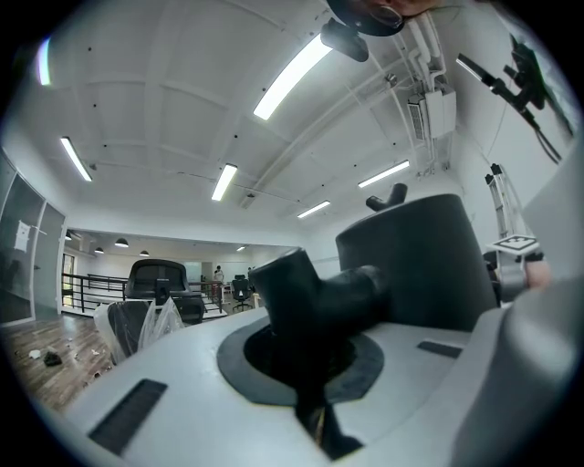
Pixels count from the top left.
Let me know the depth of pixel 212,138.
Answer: The depth is 232.3 centimetres.
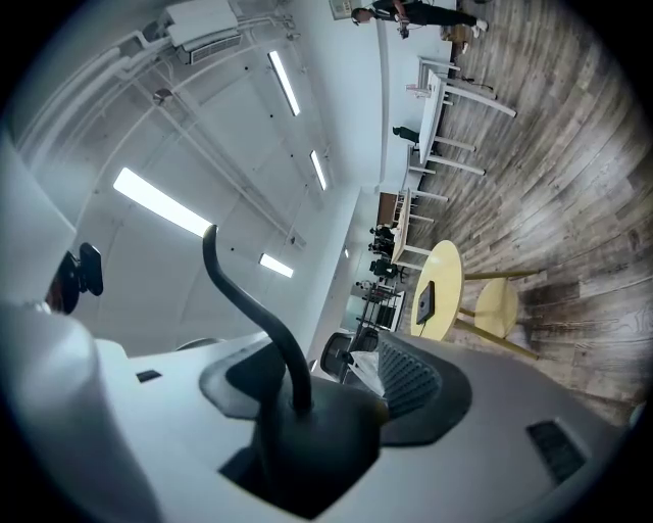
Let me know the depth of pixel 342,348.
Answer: The depth is 104.2 centimetres.
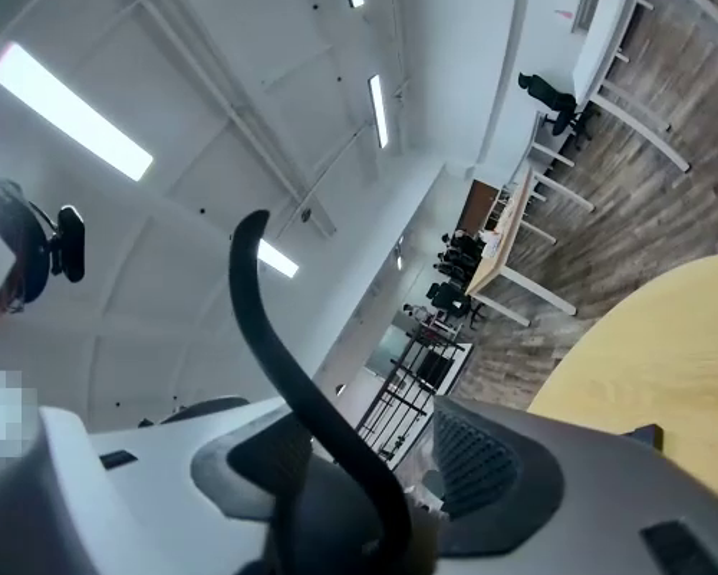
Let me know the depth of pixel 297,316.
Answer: The depth is 444.5 centimetres.
